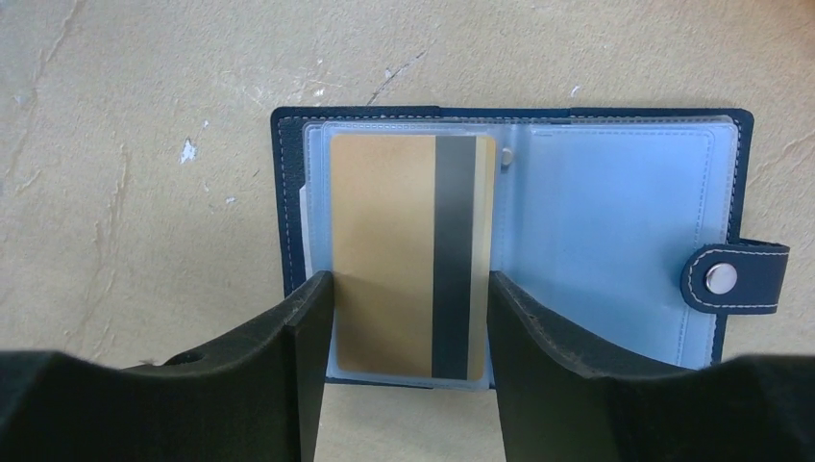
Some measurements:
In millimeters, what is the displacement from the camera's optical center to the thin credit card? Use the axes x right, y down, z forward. -1, -19, 135
